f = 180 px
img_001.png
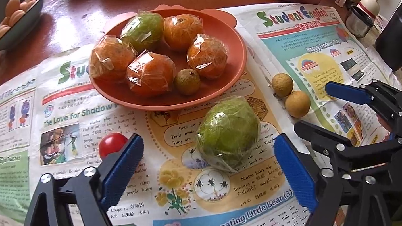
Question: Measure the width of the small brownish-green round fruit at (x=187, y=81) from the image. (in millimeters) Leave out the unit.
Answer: 22

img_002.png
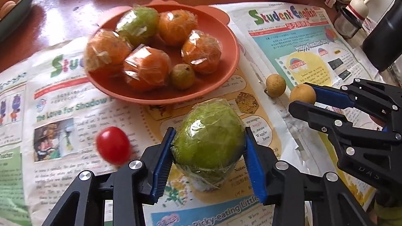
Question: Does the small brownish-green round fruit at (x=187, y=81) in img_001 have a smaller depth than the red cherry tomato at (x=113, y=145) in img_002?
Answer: No.

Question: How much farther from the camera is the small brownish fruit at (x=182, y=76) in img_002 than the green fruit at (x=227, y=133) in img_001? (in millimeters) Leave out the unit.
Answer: 42

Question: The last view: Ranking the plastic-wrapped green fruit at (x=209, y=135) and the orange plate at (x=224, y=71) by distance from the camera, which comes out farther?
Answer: orange plate

